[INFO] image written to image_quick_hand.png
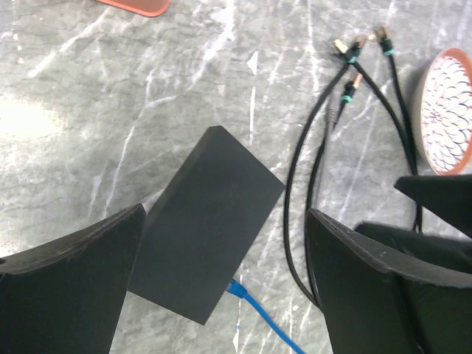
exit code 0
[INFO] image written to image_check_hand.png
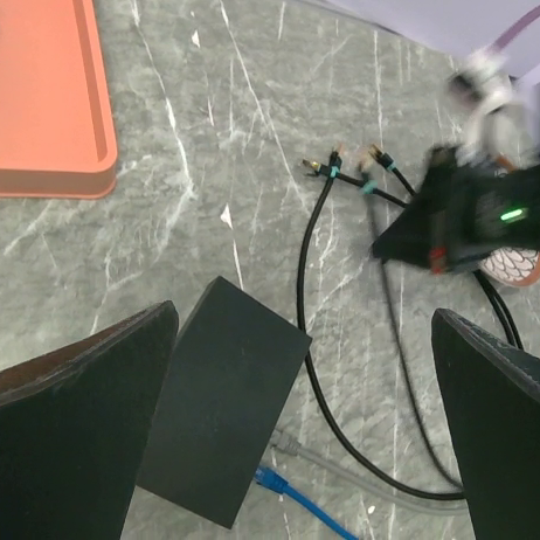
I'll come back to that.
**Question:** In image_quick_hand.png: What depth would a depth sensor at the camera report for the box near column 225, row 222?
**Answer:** Its depth is about 26.9 centimeters.

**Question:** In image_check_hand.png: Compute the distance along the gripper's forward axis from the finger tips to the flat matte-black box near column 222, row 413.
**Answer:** Close to 4.7 centimeters.

